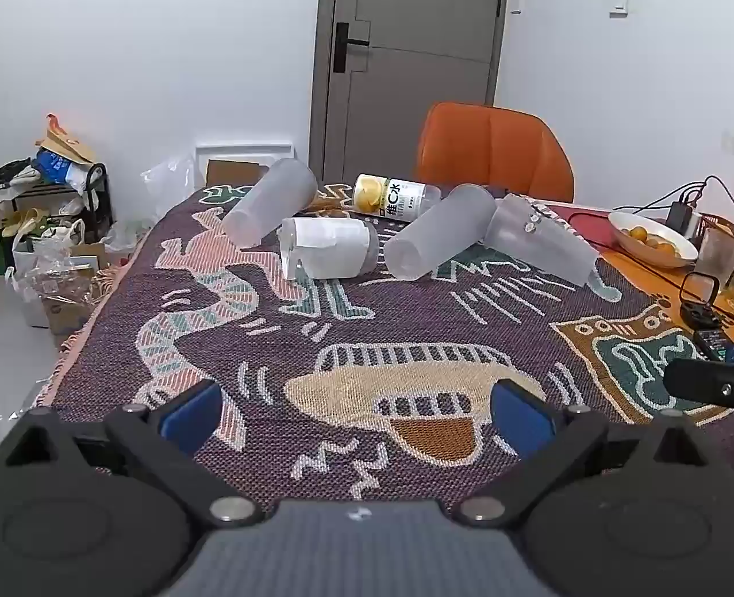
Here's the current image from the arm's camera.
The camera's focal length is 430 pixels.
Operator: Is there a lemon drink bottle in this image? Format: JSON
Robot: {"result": true}
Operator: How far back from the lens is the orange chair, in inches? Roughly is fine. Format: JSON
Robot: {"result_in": 40}
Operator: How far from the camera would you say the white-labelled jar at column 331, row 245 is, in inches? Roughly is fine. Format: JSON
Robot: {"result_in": 17}
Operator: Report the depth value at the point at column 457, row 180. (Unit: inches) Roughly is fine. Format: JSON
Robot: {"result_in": 39}
